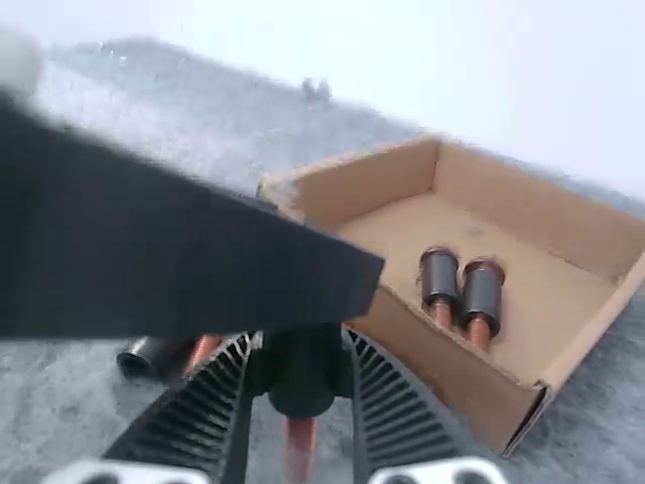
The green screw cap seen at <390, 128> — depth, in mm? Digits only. Not in this picture
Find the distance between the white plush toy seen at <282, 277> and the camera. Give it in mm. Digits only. Not in the image
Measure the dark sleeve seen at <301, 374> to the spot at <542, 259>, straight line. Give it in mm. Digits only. 212
